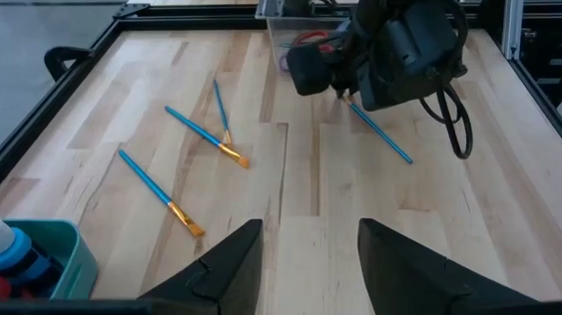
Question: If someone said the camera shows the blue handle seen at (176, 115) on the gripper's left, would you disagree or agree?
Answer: Agree.

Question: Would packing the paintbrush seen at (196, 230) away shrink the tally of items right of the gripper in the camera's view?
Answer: No.

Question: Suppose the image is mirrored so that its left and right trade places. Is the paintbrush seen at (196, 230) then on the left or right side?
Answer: Right.

